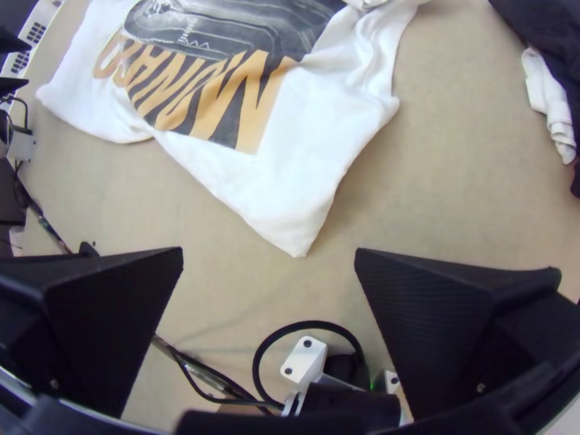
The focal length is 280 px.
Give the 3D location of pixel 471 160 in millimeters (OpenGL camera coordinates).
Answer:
(173, 48, -218)

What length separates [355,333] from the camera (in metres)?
0.24

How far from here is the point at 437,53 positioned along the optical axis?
22.0 centimetres

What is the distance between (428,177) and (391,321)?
18.3 cm

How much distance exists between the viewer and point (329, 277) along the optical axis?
248 mm

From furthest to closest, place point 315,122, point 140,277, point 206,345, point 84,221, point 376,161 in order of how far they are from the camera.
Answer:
point 84,221 > point 206,345 > point 376,161 > point 315,122 > point 140,277

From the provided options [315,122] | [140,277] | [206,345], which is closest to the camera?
[140,277]

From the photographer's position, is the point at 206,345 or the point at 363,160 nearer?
the point at 363,160

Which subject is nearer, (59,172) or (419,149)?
(419,149)

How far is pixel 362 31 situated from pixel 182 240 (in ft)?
0.94

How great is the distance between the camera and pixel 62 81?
0.35 metres

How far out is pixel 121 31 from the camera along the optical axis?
30.5 cm

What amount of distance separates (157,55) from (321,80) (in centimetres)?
23.5

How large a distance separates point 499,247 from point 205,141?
29.9 cm

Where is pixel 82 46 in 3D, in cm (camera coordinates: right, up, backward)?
(-39.6, 31.6, -33.9)

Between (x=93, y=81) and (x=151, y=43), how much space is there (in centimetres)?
13.3

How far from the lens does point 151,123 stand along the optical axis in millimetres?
241

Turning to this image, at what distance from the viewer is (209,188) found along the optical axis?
24.1 cm

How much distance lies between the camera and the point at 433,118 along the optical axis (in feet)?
0.74

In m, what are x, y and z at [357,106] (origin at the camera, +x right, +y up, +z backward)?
(0.056, 0.089, -0.209)

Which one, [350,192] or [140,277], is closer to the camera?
[140,277]

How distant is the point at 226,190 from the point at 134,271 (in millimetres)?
168

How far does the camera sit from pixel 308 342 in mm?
251
